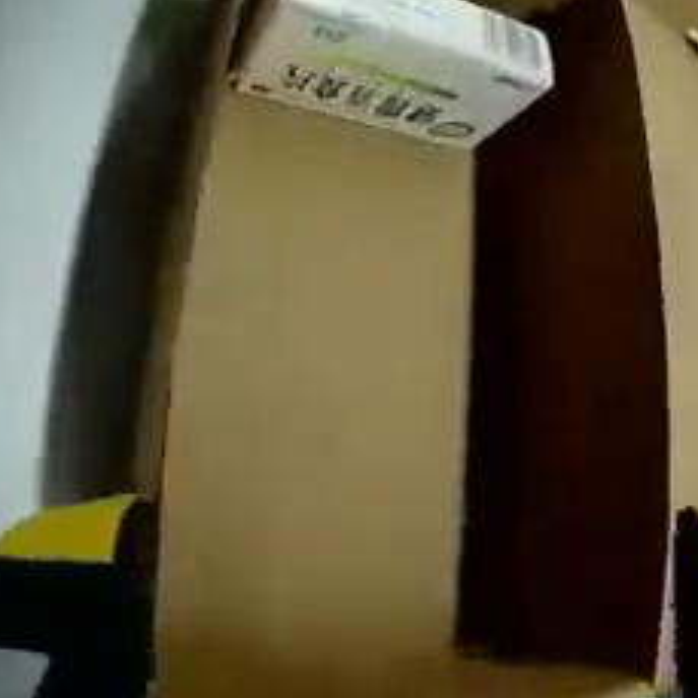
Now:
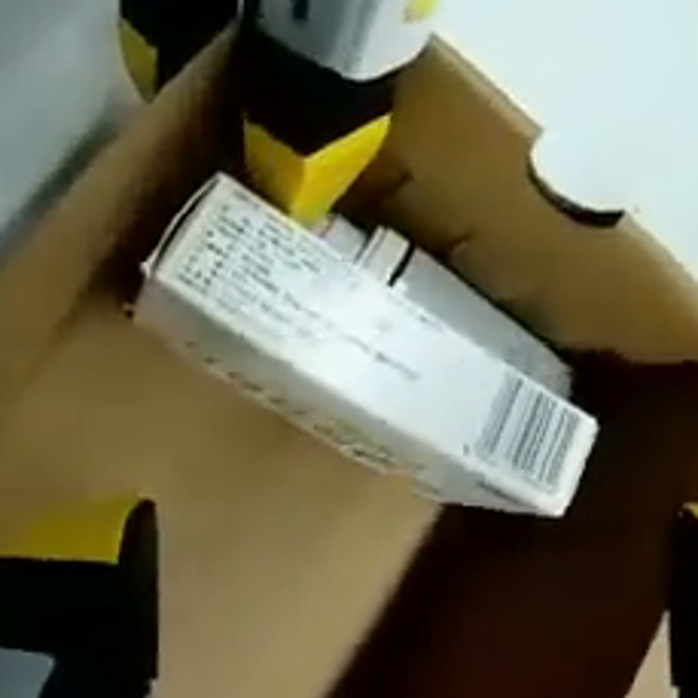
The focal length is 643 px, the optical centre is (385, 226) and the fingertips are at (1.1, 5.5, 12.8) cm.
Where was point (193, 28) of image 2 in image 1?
out of view
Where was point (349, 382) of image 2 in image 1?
[403, 24]
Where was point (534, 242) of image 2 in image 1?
out of view
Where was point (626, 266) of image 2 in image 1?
out of view
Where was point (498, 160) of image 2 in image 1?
out of view
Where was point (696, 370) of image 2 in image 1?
out of view
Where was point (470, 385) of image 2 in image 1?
[467, 18]
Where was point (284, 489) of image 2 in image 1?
[372, 166]
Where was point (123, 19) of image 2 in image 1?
out of view
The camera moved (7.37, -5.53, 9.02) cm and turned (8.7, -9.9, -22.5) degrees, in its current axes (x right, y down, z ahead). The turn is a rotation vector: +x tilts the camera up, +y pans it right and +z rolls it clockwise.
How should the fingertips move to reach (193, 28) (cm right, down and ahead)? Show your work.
In image 1: out of view, so can't triangulate
Depth by eye ≈ 15.0 cm
Right of the camera ≈ -4.8 cm
Down from the camera ≈ -4.9 cm
Offset = (right, down, depth) − fingertips = (-4.8, -4.9, 15.0) − (1.1, 5.5, 12.8) = (-5.9, -10.4, 2.2) cm
If I closed now, would that point be between the fingertips? no
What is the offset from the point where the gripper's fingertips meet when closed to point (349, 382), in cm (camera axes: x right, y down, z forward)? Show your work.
In image 1: (403, 24)
Lens distortion: small
With the camera's turn undone = (403, 24) rotated by (-8.7, 9.9, 22.5) degrees = (568, 164)
Disparity in x = 568 − 349 = 219 px
Pixels from centre = 568 − 385 = 183 px
Depth = (focal length × move right − pixels from centre × move ahead) / disparity = (643 × 7.37 − 183 × 9.02) / 219 = (4738.91 − 1650.66) / 219 = 3088.25 / 219 = 14.1 cm
Right of the camera = (x − centre x) × depth / focal length = (349 − 385) × 14.1 / 643 = -0.8 cm
Down from the camera = (y − centre y) × depth / focal length = (382 − 226) × 14.1 / 643 = 3.4 cm
Offset = (right, down, depth) − fingertips = (-0.8, 3.4, 14.1) − (1.1, 5.5, 12.8) = (-1.9, -2.1, 1.3) cm
If I closed now, would that point be between the fingertips? no
